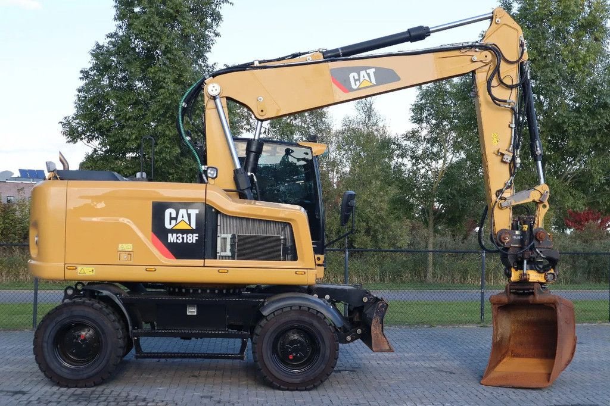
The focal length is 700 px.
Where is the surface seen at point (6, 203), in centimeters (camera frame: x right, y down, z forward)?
(-1019, 1, 2377)

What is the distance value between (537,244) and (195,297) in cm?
432

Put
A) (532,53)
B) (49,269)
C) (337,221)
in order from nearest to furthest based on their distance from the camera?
1. (49,269)
2. (532,53)
3. (337,221)

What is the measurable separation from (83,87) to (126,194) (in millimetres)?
13673

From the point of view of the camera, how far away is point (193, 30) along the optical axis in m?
20.2

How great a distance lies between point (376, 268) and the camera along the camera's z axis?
59.9ft

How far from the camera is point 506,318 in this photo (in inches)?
356

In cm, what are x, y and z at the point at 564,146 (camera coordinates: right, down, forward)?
(734, -161, 1972)

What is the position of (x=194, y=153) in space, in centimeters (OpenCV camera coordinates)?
(-145, -64, 912)

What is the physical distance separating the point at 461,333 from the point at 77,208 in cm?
772

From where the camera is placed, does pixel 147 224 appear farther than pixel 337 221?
No

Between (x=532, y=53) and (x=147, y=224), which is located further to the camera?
(x=532, y=53)

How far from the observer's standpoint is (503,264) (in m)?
9.09

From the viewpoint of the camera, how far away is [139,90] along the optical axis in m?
20.2

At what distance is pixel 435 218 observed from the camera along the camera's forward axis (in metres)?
24.5

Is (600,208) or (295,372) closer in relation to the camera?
(295,372)

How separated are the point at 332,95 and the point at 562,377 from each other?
4.81 metres

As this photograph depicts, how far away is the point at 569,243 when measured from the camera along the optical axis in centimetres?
2597

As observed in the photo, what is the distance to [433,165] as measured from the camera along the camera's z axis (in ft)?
78.5

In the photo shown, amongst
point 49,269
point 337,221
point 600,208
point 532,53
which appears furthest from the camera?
point 337,221

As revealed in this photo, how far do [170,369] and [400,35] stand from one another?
17.8 feet

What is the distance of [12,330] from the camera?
12.6 meters

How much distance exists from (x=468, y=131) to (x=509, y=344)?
12037 millimetres
